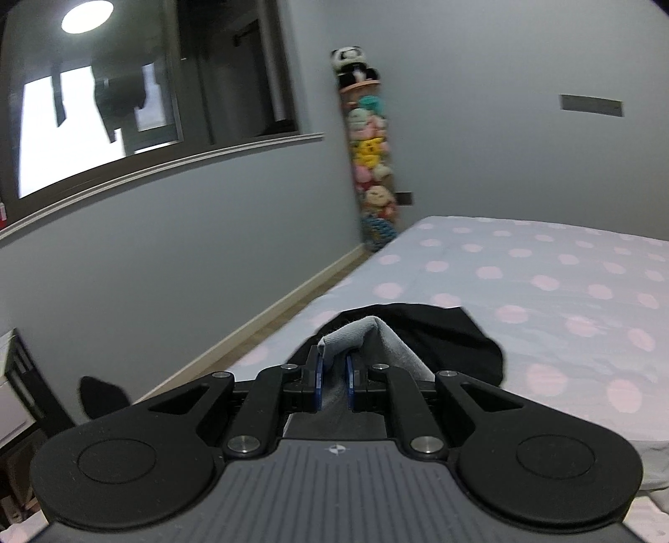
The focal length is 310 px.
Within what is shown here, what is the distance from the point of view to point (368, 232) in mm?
2221

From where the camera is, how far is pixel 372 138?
73.80 inches

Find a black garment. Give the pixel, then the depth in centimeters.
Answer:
(439, 334), 50.0 centimeters

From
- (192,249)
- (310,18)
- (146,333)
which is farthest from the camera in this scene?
(310,18)

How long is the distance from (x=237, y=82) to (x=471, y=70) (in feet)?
6.413

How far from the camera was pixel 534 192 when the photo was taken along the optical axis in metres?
1.537

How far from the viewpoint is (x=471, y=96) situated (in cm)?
152.5

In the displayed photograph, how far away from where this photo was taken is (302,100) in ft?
5.516

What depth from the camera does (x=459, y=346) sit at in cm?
47.8

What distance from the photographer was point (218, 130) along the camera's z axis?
237.3 centimetres

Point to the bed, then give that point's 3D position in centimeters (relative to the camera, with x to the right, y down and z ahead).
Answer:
[544,284], at (48.6, 1.4, 61.2)

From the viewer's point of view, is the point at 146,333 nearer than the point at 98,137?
Yes

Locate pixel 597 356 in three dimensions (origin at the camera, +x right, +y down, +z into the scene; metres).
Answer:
(0.447, 0.134, 0.381)

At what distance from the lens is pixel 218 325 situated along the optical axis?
4.483ft

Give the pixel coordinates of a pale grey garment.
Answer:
[368, 334]

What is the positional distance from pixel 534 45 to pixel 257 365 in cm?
208.6

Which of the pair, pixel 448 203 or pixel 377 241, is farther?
pixel 377 241

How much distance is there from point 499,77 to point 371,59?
0.872 m

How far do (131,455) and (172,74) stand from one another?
1.801 meters

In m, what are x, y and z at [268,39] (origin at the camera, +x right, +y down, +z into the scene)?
(-0.445, -1.574, 1.570)
